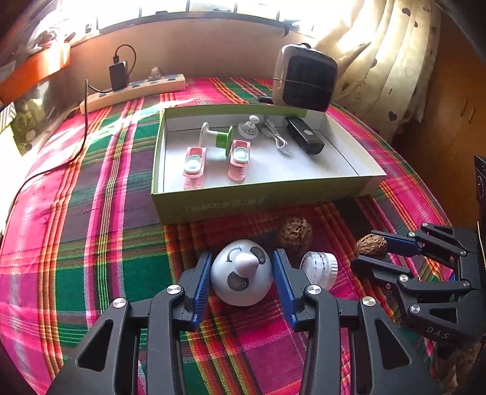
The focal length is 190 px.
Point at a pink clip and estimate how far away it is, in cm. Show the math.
Pixel: (194, 162)
Endpoints: (183, 167), (203, 169)
Apparent size = sqrt((203 - 183)^2 + (169 - 167)^2) = 20 px
Real size ≈ 1.7 cm
Depth = focal length * real size / apparent size = 190 * 1.7 / 20 = 16.1 cm
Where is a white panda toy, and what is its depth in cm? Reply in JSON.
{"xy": [242, 277], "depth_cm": 10.1}
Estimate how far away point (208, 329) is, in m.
0.097
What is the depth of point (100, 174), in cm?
16.1
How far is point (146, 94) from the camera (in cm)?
31.0
